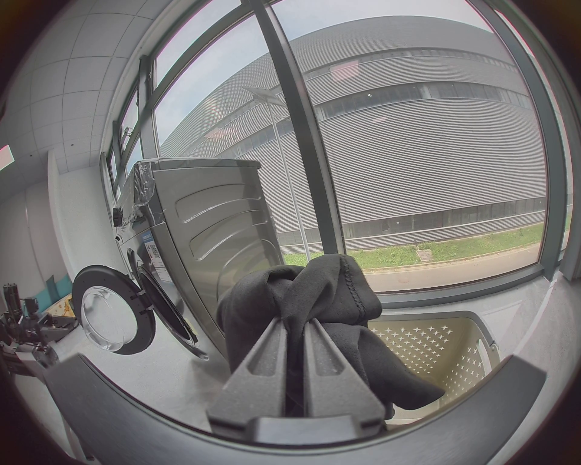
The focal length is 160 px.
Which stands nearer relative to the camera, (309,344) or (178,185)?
(309,344)

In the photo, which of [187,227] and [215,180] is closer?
[187,227]

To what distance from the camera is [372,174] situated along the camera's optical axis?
0.612 m

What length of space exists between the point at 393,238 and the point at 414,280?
27.7 centimetres

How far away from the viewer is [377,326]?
35.2 cm

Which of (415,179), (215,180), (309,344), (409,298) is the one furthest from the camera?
(409,298)

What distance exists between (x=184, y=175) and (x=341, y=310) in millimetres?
354

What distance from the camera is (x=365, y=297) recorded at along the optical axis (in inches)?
3.94

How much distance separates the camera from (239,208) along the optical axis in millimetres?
419

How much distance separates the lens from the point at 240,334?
90 mm

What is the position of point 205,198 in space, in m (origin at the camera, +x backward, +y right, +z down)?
(-0.323, -0.191, -0.076)

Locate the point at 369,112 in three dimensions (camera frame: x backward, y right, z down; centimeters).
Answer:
(-52.3, 33.1, -50.9)

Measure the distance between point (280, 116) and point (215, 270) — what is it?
76.0cm

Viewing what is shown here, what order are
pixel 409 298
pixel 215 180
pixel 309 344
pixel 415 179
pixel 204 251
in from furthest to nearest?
pixel 409 298 → pixel 415 179 → pixel 215 180 → pixel 204 251 → pixel 309 344

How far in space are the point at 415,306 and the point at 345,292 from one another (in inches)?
34.98

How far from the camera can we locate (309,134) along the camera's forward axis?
21.23 inches

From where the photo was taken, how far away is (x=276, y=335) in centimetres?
6.5

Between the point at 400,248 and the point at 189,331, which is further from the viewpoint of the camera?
the point at 400,248

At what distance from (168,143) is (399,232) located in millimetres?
1853

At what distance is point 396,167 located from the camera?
0.557 m

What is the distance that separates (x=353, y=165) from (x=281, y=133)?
384 mm

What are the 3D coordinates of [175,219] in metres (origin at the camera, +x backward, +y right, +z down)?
(-0.254, -0.216, -0.025)

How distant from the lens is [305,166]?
58.4 centimetres
